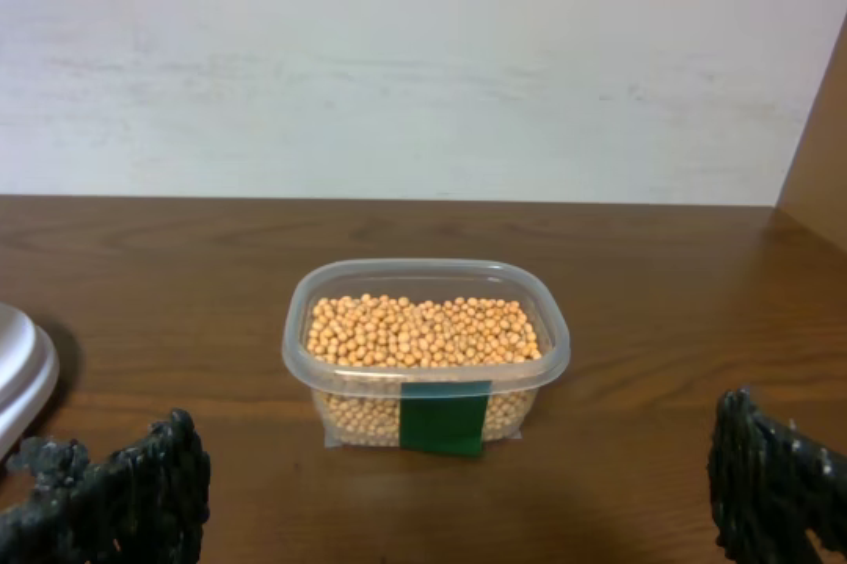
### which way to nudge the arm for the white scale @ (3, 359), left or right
The white scale? left.

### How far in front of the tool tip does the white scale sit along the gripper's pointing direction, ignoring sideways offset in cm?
17.1 cm forward.

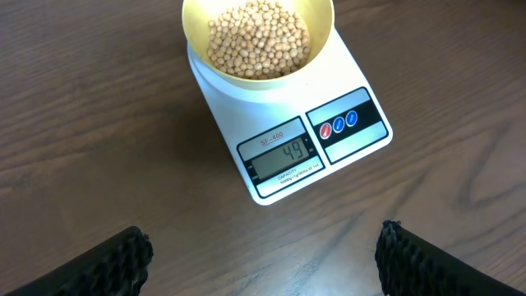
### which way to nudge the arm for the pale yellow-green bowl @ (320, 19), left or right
The pale yellow-green bowl? right.

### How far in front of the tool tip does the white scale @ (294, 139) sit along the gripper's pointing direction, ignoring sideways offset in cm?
15.9 cm forward.

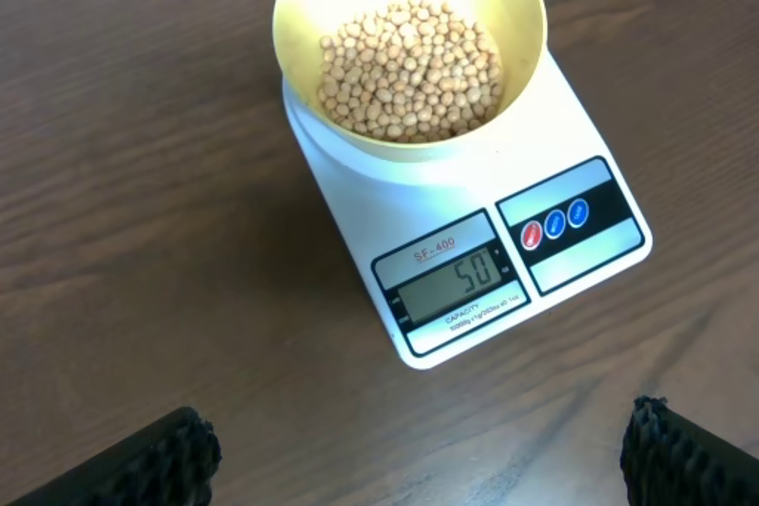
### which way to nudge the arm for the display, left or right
The display? right.

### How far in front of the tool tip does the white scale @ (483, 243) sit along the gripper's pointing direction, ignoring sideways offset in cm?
16.1 cm forward.

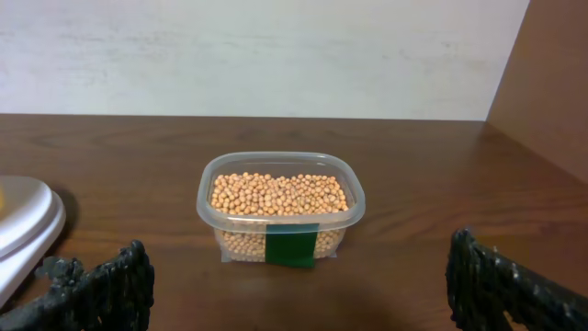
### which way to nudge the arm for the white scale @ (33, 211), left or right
The white scale? left.

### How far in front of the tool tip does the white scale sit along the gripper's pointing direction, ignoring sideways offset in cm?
17.0 cm forward.

